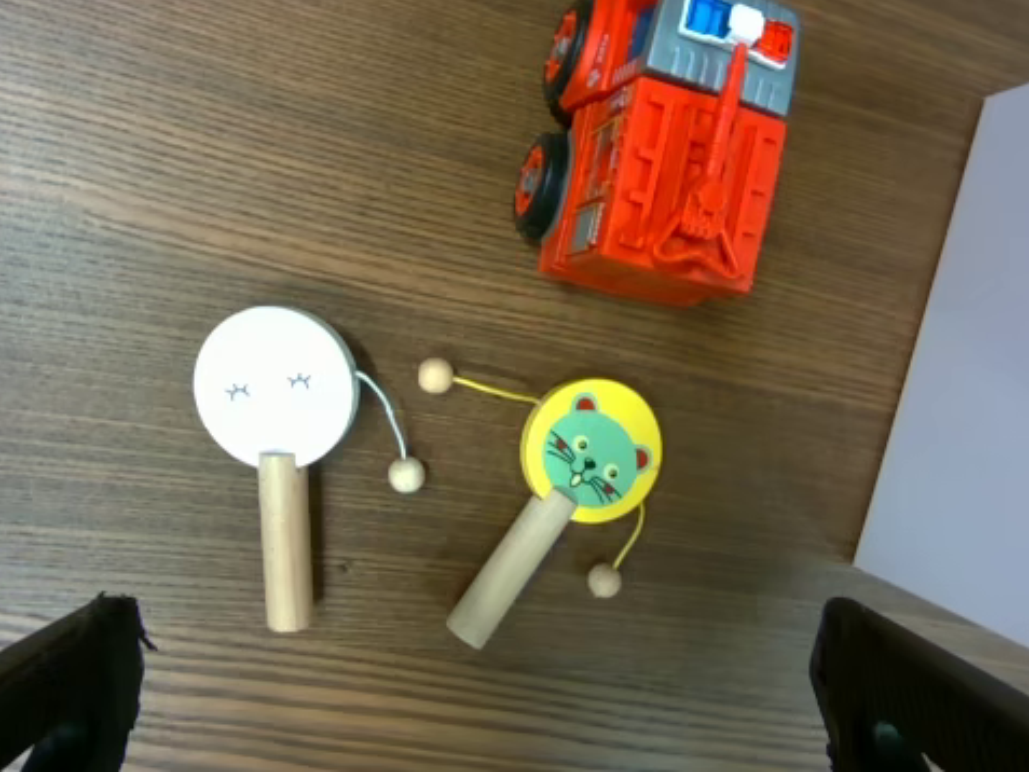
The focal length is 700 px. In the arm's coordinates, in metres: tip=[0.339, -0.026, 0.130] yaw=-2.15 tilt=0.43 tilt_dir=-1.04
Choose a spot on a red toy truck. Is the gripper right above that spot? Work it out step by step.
Red toy truck: at (669, 70)
Going straight down, the gripper lands at: (397, 458)
Error right in the image ≈ 0.063 m
Error up in the image ≈ 0.105 m
Image right, in the arm's axes = (cos(yaw), sin(yaw)) = (cos(-2.15), sin(-2.15)) = (-0.547, -0.837)
Image up, in the arm's axes = (-sin(yaw), cos(yaw)) = (0.837, -0.547)
Move = error right * image right + error up * image up = 0.063 * (-0.547, -0.837) + 0.105 * (0.837, -0.547) = (0.053, -0.110) m
Goal = tip + move = (0.339, -0.026) + (0.053, -0.110) = (0.392, -0.136) m
Length of the move = sqrt(0.053^2 + (-0.110)^2) = 0.122 m
Lined up (within 0.02 m)? 0.122 >= 0.02, so no
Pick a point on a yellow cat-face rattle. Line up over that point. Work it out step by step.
Yellow cat-face rattle: at (590, 440)
Going straight down, the gripper lands at: (397, 458)
Error right in the image ≈ 0.066 m
Error up in the image ≈ 0.004 m
Image right, in the arm's axes = (cos(yaw), sin(yaw)) = (cos(-2.15), sin(-2.15)) = (-0.547, -0.837)
Image up, in the arm's axes = (-sin(yaw), cos(yaw)) = (0.837, -0.547)
Move = error right * image right + error up * image up = 0.066 * (-0.547, -0.837) + 0.004 * (0.837, -0.547) = (-0.033, -0.057) m
Goal = tip + move = (0.339, -0.026) + (-0.033, -0.057) = (0.306, -0.083) m
Length of the move = sqrt((-0.033)^2 + (-0.057)^2) = 0.066 m
Already lined up (within 0.02 m)? 0.066 >= 0.02, so no
